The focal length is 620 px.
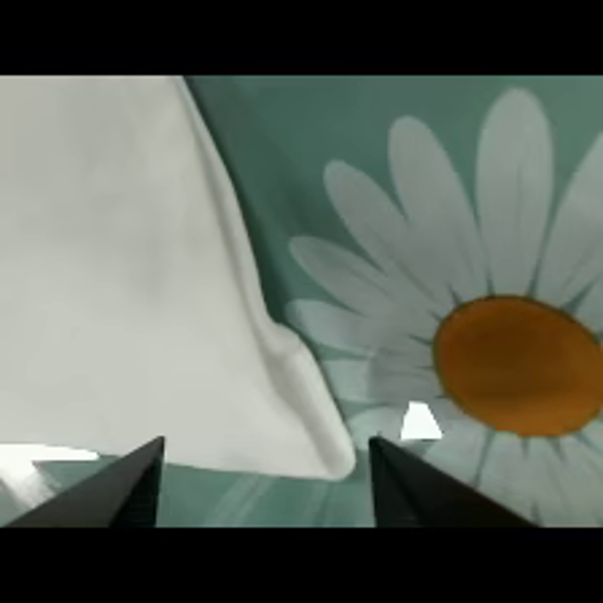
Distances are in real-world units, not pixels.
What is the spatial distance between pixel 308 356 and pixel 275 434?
3.7 centimetres

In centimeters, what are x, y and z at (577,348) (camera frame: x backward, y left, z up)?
(-13.1, -6.7, -0.3)

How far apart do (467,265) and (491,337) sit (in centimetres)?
1.8

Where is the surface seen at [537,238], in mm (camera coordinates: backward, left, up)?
(-125, -56, 20)

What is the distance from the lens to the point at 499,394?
0.480 ft

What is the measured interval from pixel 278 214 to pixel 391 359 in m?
0.048

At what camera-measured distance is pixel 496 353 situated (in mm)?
141

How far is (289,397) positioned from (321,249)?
51 millimetres

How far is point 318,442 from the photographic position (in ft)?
0.626

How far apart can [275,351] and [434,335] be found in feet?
0.157

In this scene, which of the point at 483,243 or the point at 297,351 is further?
the point at 297,351

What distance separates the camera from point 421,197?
135 millimetres

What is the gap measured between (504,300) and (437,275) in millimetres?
16

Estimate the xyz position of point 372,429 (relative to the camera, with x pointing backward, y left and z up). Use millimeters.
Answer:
(-178, -32, -27)

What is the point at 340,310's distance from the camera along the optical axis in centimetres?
16.2

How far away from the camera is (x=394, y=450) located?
0.594 feet

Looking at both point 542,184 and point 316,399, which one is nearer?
point 542,184

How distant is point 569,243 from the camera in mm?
122

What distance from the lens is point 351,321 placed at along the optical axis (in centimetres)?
16.2

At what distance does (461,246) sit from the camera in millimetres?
135

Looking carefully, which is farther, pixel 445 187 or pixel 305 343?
pixel 305 343
